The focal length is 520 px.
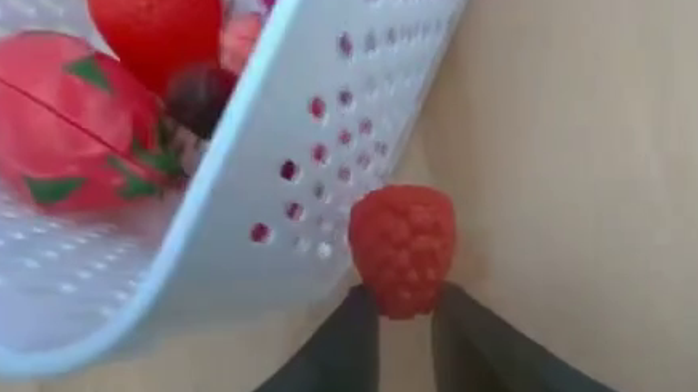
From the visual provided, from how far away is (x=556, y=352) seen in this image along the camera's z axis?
4.85 inches

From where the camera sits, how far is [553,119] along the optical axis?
0.136m

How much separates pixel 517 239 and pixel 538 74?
0.045 m

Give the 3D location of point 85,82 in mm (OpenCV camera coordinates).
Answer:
(-73, -31, 146)

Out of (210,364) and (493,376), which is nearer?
(493,376)

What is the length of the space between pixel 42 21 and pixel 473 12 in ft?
0.472

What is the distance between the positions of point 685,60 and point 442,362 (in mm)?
100

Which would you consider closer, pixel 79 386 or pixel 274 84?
pixel 274 84

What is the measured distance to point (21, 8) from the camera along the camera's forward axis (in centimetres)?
17.8

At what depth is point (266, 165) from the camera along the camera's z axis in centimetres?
7.9

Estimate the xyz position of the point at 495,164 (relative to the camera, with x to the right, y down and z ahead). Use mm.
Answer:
(39, -8, 139)

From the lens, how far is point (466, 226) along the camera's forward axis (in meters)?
0.137

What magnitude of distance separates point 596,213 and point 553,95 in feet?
0.110

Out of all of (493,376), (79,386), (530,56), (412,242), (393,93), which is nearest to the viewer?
(493,376)

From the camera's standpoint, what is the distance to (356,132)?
0.106 metres

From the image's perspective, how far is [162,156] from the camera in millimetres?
154

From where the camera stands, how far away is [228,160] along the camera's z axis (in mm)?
70

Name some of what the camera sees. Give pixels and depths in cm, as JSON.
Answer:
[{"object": "raspberry", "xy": [402, 248], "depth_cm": 9.7}]
